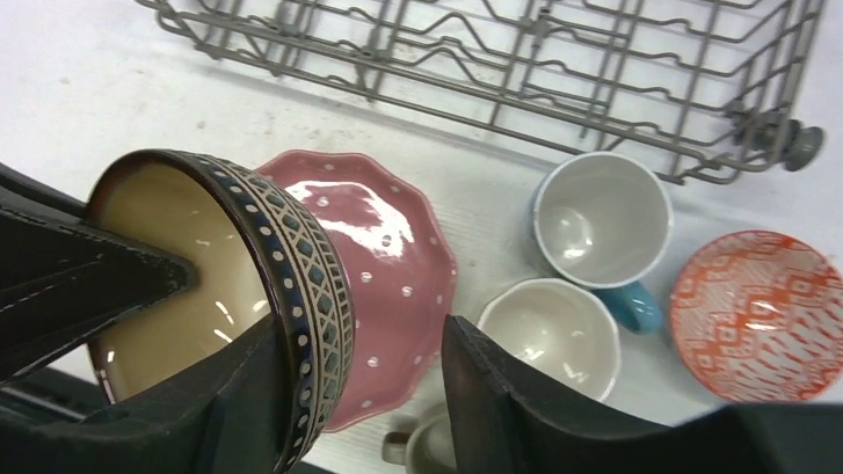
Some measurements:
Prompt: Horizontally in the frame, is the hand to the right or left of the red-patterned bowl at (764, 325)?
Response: Left

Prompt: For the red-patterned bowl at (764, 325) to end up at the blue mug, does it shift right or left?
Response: Left

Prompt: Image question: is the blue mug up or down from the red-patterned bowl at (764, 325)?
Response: Up

